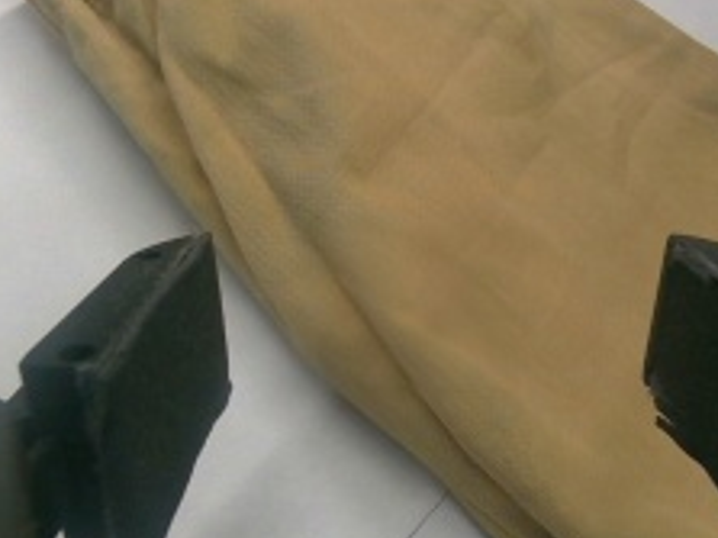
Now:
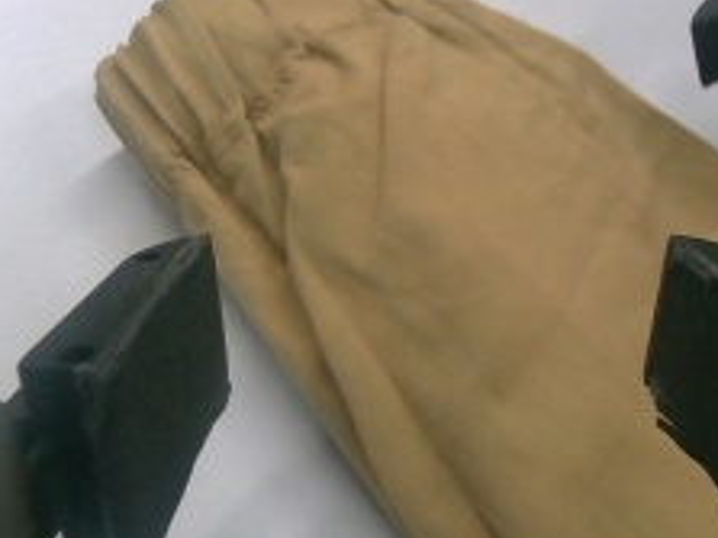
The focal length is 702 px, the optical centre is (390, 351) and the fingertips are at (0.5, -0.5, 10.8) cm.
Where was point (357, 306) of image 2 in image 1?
[228, 106]
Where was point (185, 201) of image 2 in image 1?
[66, 25]
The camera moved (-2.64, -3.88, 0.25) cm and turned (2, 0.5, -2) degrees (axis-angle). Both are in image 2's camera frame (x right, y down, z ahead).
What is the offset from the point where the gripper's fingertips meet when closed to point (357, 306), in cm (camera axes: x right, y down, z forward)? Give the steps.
Same point in image 1: (228, 106)
Lens distortion: small
Corrected for the turn = (228, 106) rotated by (-2, -0.5, 2) degrees = (232, 127)
Disparity in y = 127 − 306 = -179 px
Pixels from centre = 127 − 351 = -224 px
Depth = (focal length × move down − pixels from centre × move ahead) / disparity = (702 × (-3.88) − (-224) × 0.25) / (-179) = (-2723.76 − (-56)) / (-179) = -2667.76 / (-179) = 14.9 cm
Right of the camera = (x − centre x) × depth / focal length = (357 − 390) × 14.9 / 702 = -0.7 cm
Down from the camera = (y − centre y) × depth / focal length = (306 − 351) × 14.9 / 702 = -1.0 cm
Offset = (right, down, depth) − fingertips = (-0.7, -1.0, 14.9) − (0.5, -0.5, 10.8) = (-1.2, -0.5, 4.1) cm
Is that point where the fingertips would close? no
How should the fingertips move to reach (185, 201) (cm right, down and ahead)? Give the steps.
Same point in image 1: (66, 25)
Lens distortion: small
Corrected for the turn = (66, 25) rotated by (-2, -0.5, 2) degrees = (75, 42)
Disparity in y = 42 − 201 = -159 px
Pixels from centre = 42 − 351 = -309 px
Depth = (focal length × move down − pixels from centre × move ahead) / disparity = (702 × (-3.88) − (-309) × 0.25) / (-159) = (-2723.76 − (-77.25)) / (-159) = -2646.51 / (-159) = 16.6 cm
Right of the camera = (x − centre x) × depth / focal length = (185 − 390) × 16.6 / 702 = -4.8 cm
Down from the camera = (y − centre y) × depth / focal length = (201 − 351) × 16.6 / 702 = -3.5 cm
Offset = (right, down, depth) − fingertips = (-4.8, -3.5, 16.6) − (0.5, -0.5, 10.8) = (-5.3, -3.0, 5.8) cm
Is that point where the fingertips would close? no
